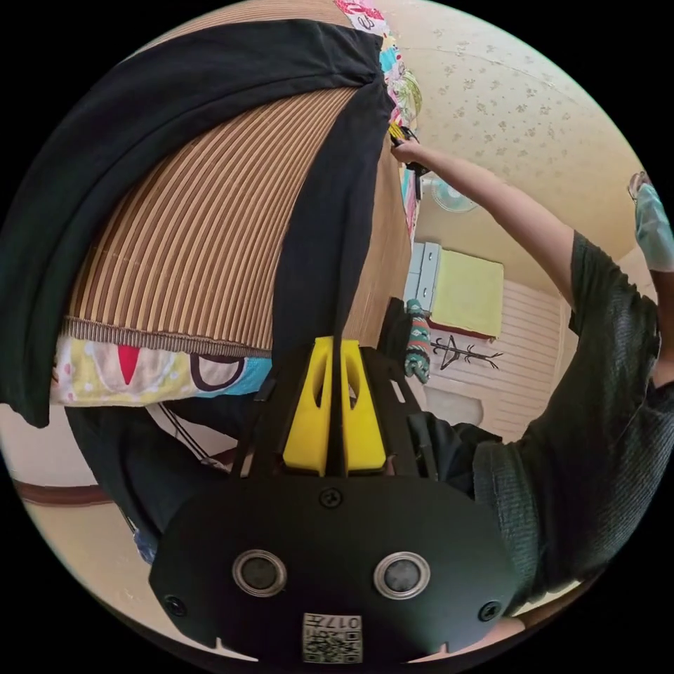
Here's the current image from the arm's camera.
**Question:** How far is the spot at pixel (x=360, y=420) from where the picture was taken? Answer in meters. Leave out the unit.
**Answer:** 0.074

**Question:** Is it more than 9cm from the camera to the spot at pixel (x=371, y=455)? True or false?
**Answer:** false

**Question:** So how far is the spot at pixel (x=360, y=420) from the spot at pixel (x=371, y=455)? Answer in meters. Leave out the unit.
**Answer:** 0.015

